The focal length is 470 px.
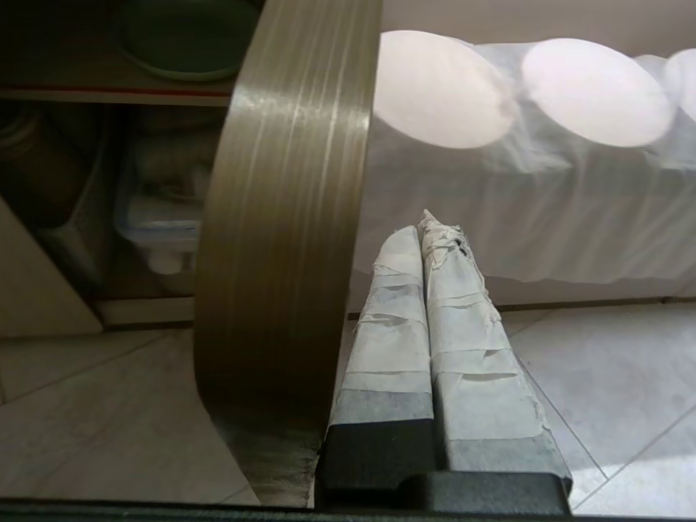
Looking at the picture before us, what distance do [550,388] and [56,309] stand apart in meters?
0.966

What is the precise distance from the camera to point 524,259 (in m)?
0.833

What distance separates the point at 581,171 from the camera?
26.45 inches

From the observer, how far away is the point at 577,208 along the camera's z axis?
2.372ft

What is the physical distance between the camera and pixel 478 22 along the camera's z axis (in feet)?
2.748

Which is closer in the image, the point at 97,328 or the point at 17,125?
the point at 17,125

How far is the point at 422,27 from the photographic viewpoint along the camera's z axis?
2.725 feet

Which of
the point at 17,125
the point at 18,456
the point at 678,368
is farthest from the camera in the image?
the point at 678,368

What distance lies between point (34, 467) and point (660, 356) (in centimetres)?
129.4

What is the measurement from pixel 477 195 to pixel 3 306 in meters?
0.782

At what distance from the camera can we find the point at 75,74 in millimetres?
618

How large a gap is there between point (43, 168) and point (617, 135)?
2.870ft

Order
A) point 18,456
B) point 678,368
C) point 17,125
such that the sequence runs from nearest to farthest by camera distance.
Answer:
point 17,125 → point 18,456 → point 678,368

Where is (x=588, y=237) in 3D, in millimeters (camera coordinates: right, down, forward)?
(427, -42, 794)

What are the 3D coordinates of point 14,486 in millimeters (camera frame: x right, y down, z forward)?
(-552, 376, 809)

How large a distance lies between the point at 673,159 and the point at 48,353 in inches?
45.56

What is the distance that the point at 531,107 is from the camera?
687 mm

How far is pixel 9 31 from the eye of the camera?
64.8 cm

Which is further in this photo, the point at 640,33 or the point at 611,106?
the point at 640,33

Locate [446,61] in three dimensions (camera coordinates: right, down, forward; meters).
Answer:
(0.155, -0.312, 0.719)

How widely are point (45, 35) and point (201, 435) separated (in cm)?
67.6

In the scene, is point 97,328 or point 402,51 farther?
point 97,328

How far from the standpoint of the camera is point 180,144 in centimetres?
86.2
